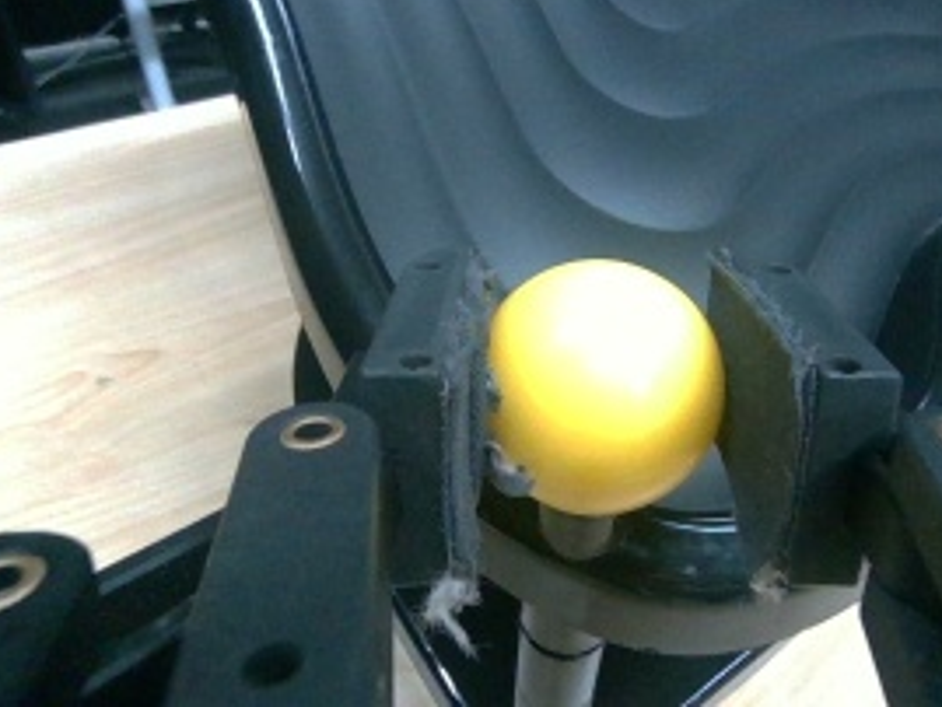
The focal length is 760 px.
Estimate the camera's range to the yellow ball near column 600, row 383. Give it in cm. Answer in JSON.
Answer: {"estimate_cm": 8.6}
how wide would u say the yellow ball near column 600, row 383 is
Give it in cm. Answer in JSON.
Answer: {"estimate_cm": 2.8}
